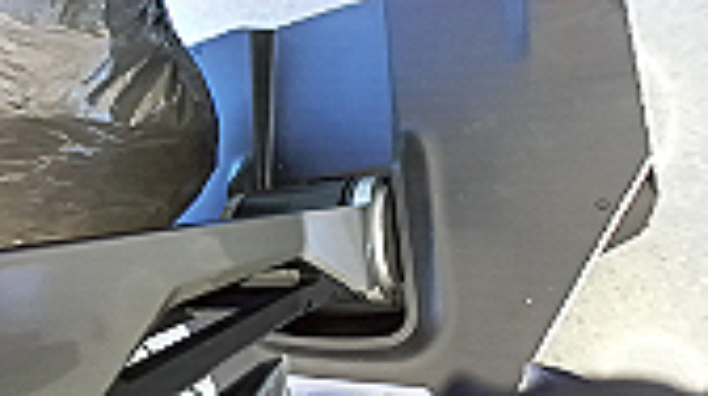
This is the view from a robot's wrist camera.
What's the camera depth reading for the point at (27, 204) in centimetres? 24.8 cm
What's the camera depth reading for the point at (23, 216) in centimetres? 24.9 cm
What's the camera depth reading for the point at (419, 107) in centimetres? 39.9 cm
What's the camera depth reading for the point at (77, 103) in centimetres? 25.1 cm
What's the camera depth reading for the point at (297, 187) in centimetres? 39.1 cm
What's the camera depth reading for the point at (406, 271) in centimetres? 35.7 cm
Depth of the point at (170, 208) from the viewer in centimetres? 32.9 cm
Judging from the image, how far is the point at (27, 204) from the point at (419, 107) in centimetres? 33.5 cm
